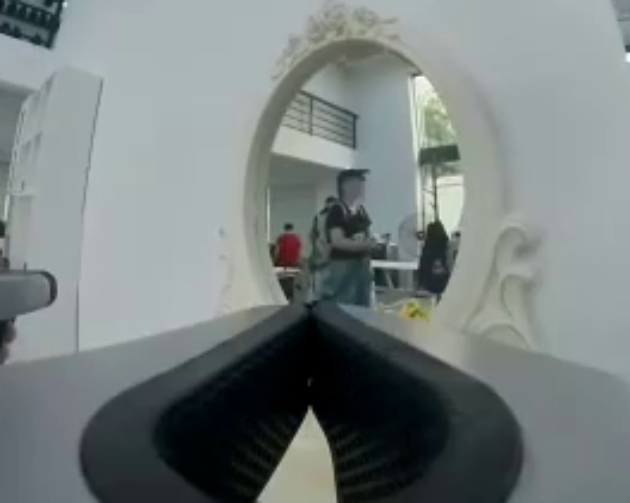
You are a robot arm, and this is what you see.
Point (511, 339) and point (373, 3): which is further from the camera? point (373, 3)
How distant is point (10, 282) from point (535, 246)? 0.561 m
Depth to point (347, 313), please. 0.112 m
What's the depth of point (590, 194) in this frame? 0.419 m
What depth would a depth sensor at the camera report for point (535, 246)? 0.465 m
